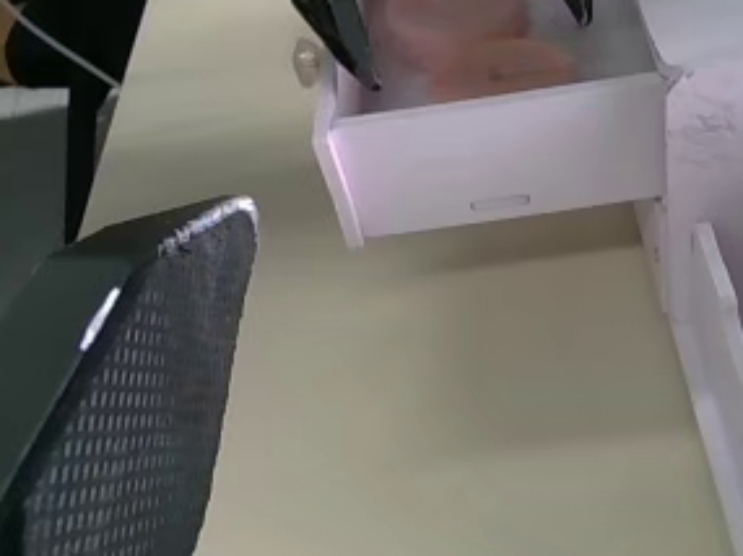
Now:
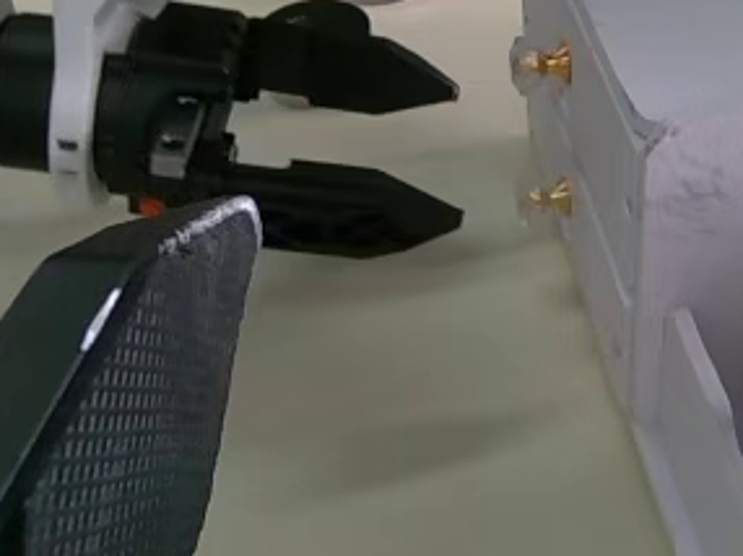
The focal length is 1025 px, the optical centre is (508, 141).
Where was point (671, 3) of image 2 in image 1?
out of view
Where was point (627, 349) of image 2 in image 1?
[666, 256]
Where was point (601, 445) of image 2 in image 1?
[653, 338]
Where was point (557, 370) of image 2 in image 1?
[621, 278]
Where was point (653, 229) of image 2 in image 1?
[675, 155]
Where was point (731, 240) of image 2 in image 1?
out of view
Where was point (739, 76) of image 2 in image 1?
out of view
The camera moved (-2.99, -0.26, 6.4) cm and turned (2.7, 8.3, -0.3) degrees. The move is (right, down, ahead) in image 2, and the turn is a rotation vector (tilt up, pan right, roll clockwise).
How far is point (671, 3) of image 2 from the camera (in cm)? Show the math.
Match in image 1: out of view, so can't triangulate
Depth by eye ≈ 27.7 cm
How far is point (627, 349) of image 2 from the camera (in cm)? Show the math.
Match in image 1: (666, 256)
Lens distortion: small
Without the rotation = (666, 256) rotated by (-2.7, -8.3, 0.3) degrees = (516, 304)
Disparity in x = 516 - 627 = -111 px
Pixels from centre = 516 - 508 = 8 px
Depth = (focal length * move right - pixels from centre * move ahead) / disparity = (1025 * (-2.99) - 8 * 6.4) / (-111) = (-3064.75 - 51.2) / (-111) = -3115.95 / (-111) = 28.1 cm
